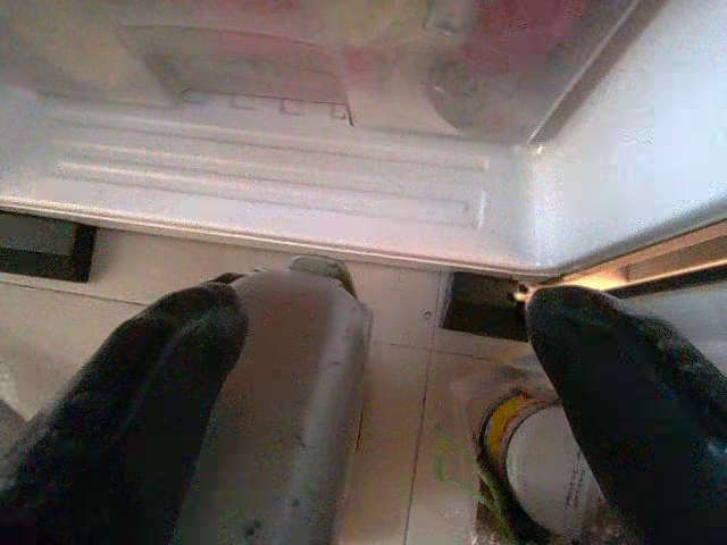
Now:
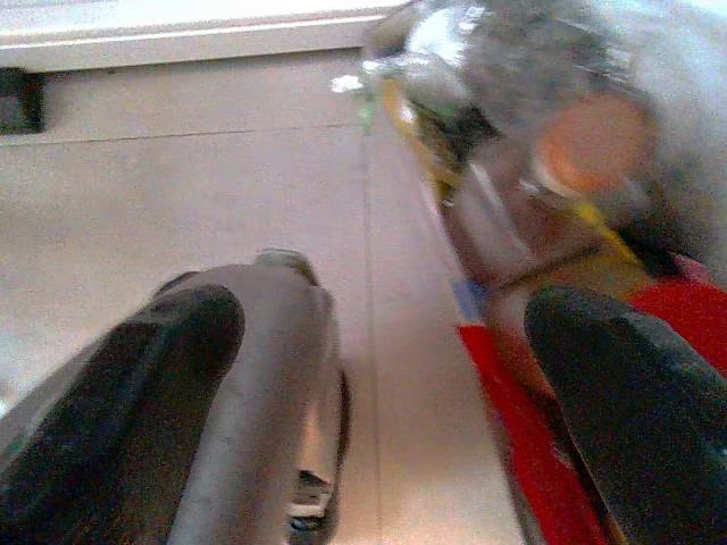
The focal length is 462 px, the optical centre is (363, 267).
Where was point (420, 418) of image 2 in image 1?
out of view
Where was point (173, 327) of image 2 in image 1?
on the gripper
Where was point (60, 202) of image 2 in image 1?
hidden
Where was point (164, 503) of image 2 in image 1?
on the gripper
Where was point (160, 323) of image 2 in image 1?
on the gripper
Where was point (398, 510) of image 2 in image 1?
out of view
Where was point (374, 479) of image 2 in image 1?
out of view
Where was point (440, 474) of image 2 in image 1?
out of view
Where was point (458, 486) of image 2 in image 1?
out of view
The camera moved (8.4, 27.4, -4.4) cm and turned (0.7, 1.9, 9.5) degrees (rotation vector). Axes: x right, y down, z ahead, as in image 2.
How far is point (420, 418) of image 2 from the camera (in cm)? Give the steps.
In image 1: out of view, so can't triangulate
Depth ≈ 52.4 cm
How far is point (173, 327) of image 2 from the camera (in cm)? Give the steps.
In image 1: it moves with the camera, so can't triangulate
Depth ≈ 8.0 cm
